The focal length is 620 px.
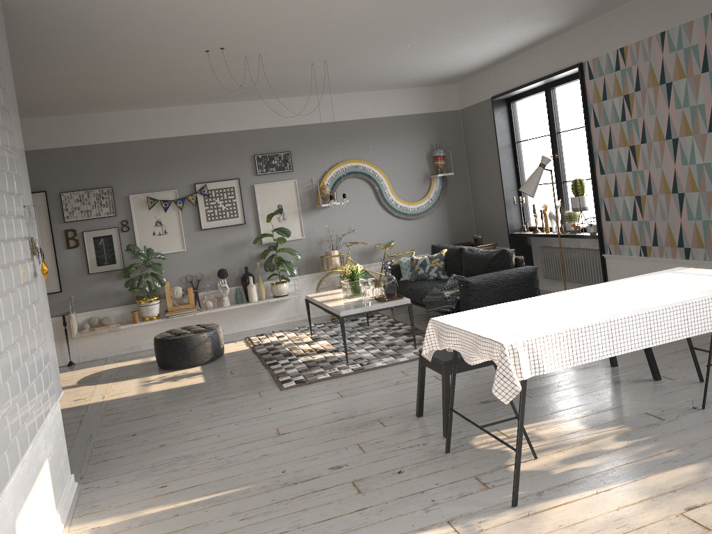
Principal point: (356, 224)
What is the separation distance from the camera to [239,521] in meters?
3.09

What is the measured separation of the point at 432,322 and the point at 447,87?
612 cm

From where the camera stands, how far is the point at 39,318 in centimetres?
344

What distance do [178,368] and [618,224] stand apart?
15.8 ft

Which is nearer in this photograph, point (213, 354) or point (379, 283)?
point (213, 354)

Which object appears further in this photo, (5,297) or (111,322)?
(111,322)

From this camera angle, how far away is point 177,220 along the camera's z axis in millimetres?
7849

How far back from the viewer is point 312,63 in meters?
6.43

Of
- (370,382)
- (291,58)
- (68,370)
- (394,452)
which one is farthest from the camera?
(68,370)

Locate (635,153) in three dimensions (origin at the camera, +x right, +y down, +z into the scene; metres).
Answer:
(2.69, -0.69, 5.91)

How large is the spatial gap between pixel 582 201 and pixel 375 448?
413 cm

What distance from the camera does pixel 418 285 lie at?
741 cm

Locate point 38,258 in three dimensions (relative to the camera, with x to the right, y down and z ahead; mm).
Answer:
(-1810, 190, 3509)

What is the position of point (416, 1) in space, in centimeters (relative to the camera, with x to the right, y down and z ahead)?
(48, -175, 481)

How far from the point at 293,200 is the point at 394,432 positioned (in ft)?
15.6

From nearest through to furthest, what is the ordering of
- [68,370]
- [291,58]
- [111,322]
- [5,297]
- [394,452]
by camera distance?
[5,297] < [394,452] < [291,58] < [68,370] < [111,322]

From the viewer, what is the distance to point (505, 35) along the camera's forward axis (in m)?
6.39

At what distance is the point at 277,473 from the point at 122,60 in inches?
147

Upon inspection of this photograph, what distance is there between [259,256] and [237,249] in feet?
1.01

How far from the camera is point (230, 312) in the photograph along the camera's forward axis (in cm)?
807

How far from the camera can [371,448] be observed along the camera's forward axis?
3.78 metres

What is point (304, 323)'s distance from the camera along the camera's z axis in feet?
26.4

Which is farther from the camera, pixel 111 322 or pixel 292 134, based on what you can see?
pixel 292 134
